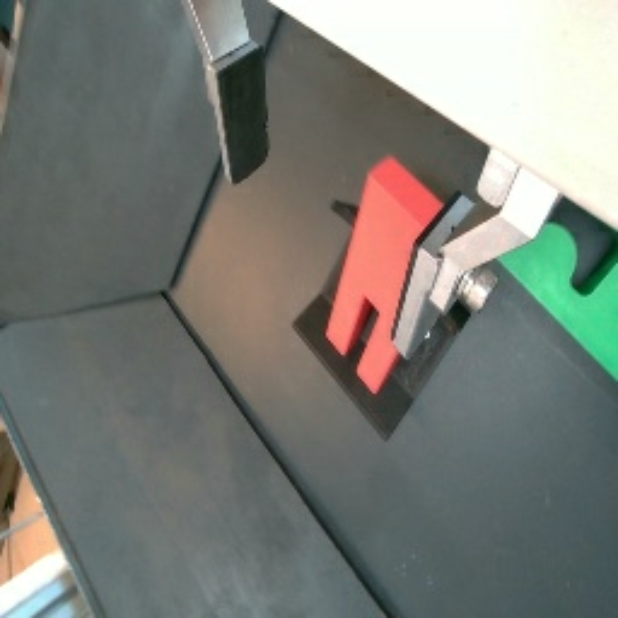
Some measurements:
Input: The spot at pixel 47,409 — depth? I need it in inches. Reply in plain English.
Output: The range from the camera to the spot at pixel 47,409 is 17.2 inches.
Input: From the camera's point of view, how much farther is the spot at pixel 206,228 than the spot at pixel 484,394? I need it in inches. Reply in plain English.
Output: From the viewpoint, the spot at pixel 206,228 is farther than the spot at pixel 484,394 by approximately 5.3 inches.
Input: Is the spot at pixel 95,372 farther from the camera than the spot at pixel 37,76, or is it the other way around? Reply in plain English.
Output: From the camera's viewpoint, the farther of the spot at pixel 95,372 and the spot at pixel 37,76 is the spot at pixel 95,372.
Input: How far away from the viewer does the spot at pixel 387,336 sit? I need it in inches. Reply in plain English.
Output: By my estimate, the spot at pixel 387,336 is 11.5 inches from the camera.
Input: How far off is the spot at pixel 474,409 from whoever took this picture? I need it in inches. Reply in plain English.
Output: In camera coordinates, the spot at pixel 474,409 has a depth of 12.9 inches.
Input: Give an estimate of the distance between the spot at pixel 95,372 and the spot at pixel 484,394. I need it in inches. Reply in plain English.
Output: distance from the spot at pixel 95,372 to the spot at pixel 484,394 is roughly 16.9 inches
Input: how far is the spot at pixel 387,336 from the spot at pixel 47,409 in real life
I need it in inches. Reply in plain English.
Output: The straight-line distance between the spot at pixel 47,409 and the spot at pixel 387,336 is 15.7 inches.
